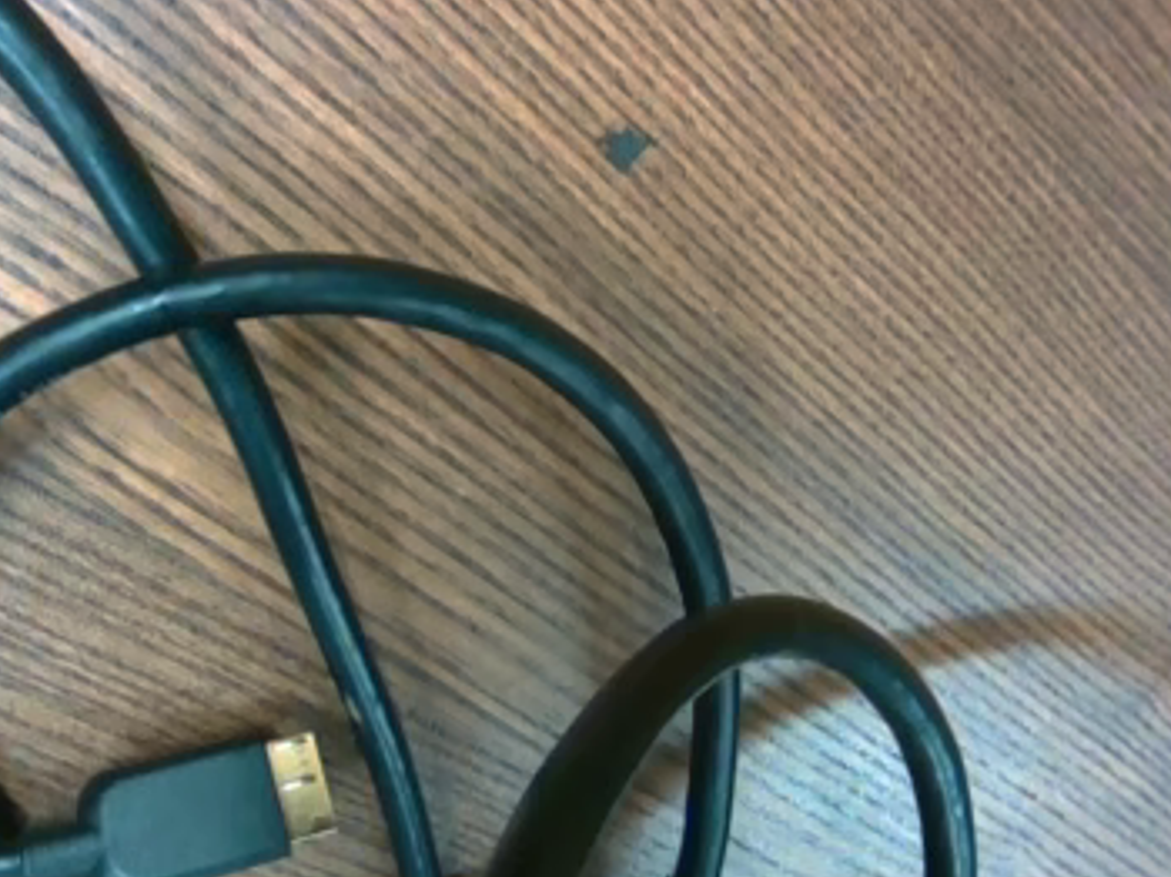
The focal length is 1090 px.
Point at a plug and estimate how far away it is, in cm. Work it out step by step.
Position in the image: (199, 815)
Endpoints: (100, 842), (327, 785)
Apparent span = √((327 − 100)² + (842 − 785)²) = 234 px
Actual span ≈ 2.6 cm
Depth = focal length × actual span ÷ apparent span = 1090 × 2.6 ÷ 234 = 12.1 cm
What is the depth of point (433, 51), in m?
0.113
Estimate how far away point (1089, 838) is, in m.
0.179
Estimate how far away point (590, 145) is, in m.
0.121
